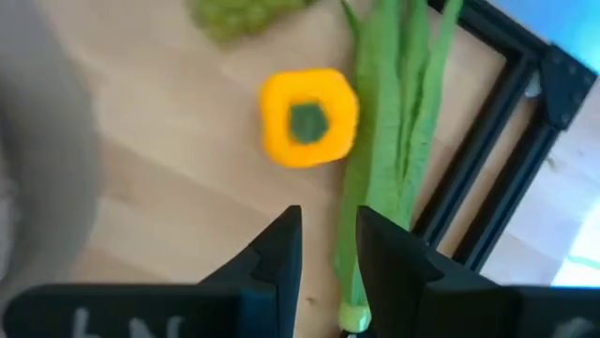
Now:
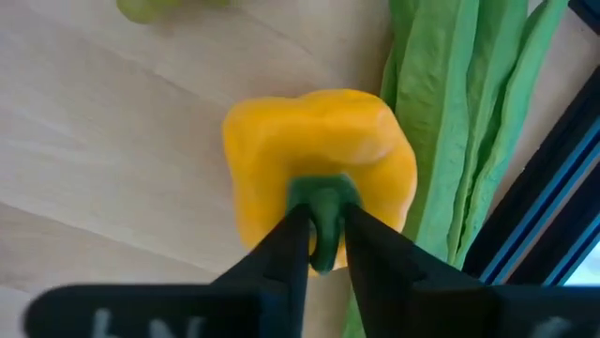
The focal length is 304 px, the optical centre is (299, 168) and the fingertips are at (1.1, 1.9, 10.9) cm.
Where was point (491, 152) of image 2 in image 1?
[419, 113]
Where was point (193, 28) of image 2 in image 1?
[246, 50]
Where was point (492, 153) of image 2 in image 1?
[419, 113]
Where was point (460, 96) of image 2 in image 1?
[391, 76]
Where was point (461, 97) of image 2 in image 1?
[391, 76]
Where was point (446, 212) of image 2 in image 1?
[391, 146]
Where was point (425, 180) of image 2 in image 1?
[372, 124]
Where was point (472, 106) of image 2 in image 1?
[401, 84]
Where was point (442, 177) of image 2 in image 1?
[385, 123]
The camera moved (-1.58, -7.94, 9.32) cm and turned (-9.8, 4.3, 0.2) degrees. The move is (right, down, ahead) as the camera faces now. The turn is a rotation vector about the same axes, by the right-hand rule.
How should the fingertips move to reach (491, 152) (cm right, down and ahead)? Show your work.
Match in image 1: (419, 113)
Lens distortion: small
With the camera's turn undone = (419, 113) rotated by (9.8, -4.3, -0.2) degrees = (398, 59)
Shift in x = 398 - 491 = -93 px
Pixels from centre = 398 - 299 = 99 px
Depth = (focal length * move right - pixels from centre * move ahead) / shift = (304 * (-1.58) - 99 * 9.32) / (-93) = (-480.32 - 922.68) / (-93) = -1403 / (-93) = 15.1 cm
Right of the camera ~ 9.7 cm
Down from the camera ~ -0.8 cm
Offset = (right, down, depth) - fingertips = (9.7, -0.8, 15.1) - (1.1, 1.9, 10.9) = (8.6, -2.7, 4.2) cm
Is that point where the fingertips would close? no
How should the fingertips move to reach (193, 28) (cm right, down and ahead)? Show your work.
Match in image 1: (246, 50)
Lens distortion: small
With the camera's turn undone = (246, 50) rotated by (9.8, -4.3, -0.2) degrees = (216, -17)
Shift in y = -17 - 28 = -45 px
Pixels from centre = -17 - 168 = -185 px
Depth = (focal length * move down - pixels from centre * move ahead) / shift = (304 * (-7.94) - (-185) * 9.32) / (-45) = (-2413.76 - (-1724.2)) / (-45) = -689.56 / (-45) = 15.3 cm
Right of the camera = (x - centre x) * depth / focal length = (193 - 299) * 15.3 / 304 = -5.3 cm
Down from the camera = (y - centre y) * depth / focal length = (28 - 168) * 15.3 / 304 = -7.0 cm
Offset = (right, down, depth) - fingertips = (-5.3, -7.0, 15.3) - (1.1, 1.9, 10.9) = (-6.4, -8.9, 4.4) cm
Is that point where the fingertips would close? no
